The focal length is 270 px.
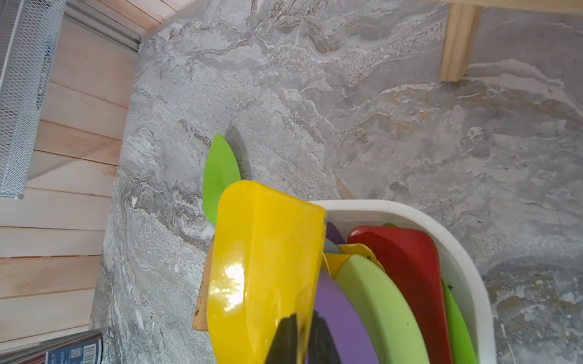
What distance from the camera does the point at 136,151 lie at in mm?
507

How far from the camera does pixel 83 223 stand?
0.58m

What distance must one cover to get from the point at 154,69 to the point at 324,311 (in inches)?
20.74

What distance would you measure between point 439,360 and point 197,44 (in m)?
0.47

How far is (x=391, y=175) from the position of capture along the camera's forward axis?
20.6cm

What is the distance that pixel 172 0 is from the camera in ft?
1.59

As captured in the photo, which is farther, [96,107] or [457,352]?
[96,107]

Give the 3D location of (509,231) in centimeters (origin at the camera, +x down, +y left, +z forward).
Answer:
(2.8, -13.2, 15.7)

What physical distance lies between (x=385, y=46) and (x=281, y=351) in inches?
9.00

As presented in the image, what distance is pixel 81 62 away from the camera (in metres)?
0.56

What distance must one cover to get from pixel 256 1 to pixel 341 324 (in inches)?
14.13

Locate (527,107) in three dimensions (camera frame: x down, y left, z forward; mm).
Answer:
(-43, -146, 159)

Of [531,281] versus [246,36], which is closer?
[531,281]

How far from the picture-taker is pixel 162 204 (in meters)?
0.42

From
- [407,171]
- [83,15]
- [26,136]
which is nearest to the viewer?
[407,171]

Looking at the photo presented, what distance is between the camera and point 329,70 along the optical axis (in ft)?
0.84

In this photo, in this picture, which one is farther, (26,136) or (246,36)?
(26,136)

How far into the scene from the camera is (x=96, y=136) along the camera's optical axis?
58.6 cm

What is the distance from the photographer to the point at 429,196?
187mm

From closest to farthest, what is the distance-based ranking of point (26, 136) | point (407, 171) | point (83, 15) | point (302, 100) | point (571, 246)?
point (571, 246)
point (407, 171)
point (302, 100)
point (26, 136)
point (83, 15)

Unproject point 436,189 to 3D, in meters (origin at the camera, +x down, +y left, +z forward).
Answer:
(0.005, -0.102, 0.185)

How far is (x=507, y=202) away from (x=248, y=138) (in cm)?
24.9

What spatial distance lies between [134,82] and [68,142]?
0.553 feet
